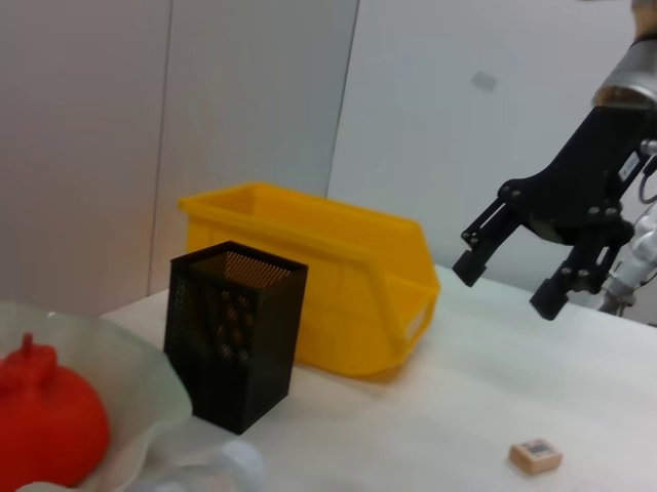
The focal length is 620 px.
**Question:** what is distance of the spot at pixel 113,126 to the camera
1) 33.5 cm
2) 52.2 cm
3) 81.3 cm
4) 21.5 cm
**Answer:** 2)

**Question:** Please report the distance between the lens and the spot at pixel 387,15.
1) 87.6 cm
2) 155.2 cm
3) 275.1 cm
**Answer:** 1)

**Question:** What distance separates the spot at pixel 109,217 from the camera?
1) 16.4 cm
2) 54.6 cm
3) 29.9 cm
4) 99.7 cm
**Answer:** 2)

**Question:** depth from camera for the spot at pixel 567,73
1) 45.2 cm
2) 146.1 cm
3) 81.2 cm
**Answer:** 3)

**Question:** How far off is the spot at pixel 654,353 from whoever took this picture?
1) 115.4 cm
2) 69.8 cm
**Answer:** 2)

